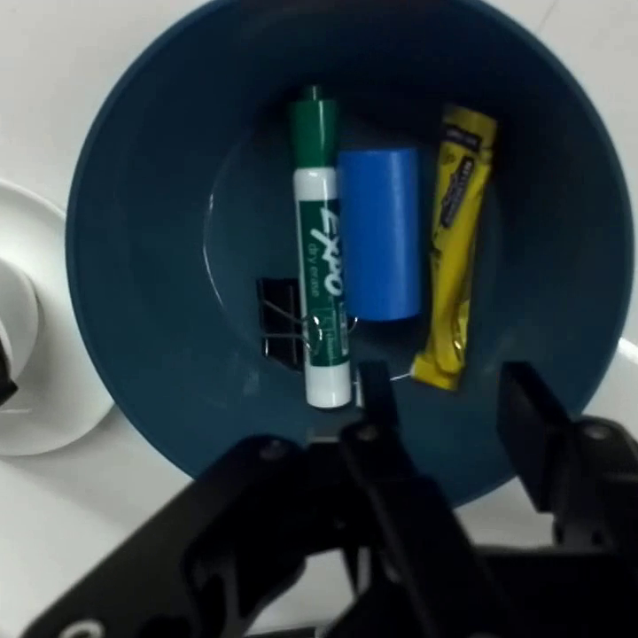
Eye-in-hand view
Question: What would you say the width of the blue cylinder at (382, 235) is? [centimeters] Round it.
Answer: Approx. 3 centimeters.

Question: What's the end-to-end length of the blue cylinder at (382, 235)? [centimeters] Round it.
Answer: Approx. 6 centimeters.

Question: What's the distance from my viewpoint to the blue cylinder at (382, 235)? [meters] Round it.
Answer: Approx. 0.23 meters.

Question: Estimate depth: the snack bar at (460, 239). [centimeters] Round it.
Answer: Approx. 24 centimeters.

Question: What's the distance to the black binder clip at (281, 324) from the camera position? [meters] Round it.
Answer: Approx. 0.26 meters.

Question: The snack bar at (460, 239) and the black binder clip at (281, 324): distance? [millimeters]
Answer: Approx. 78 millimeters.

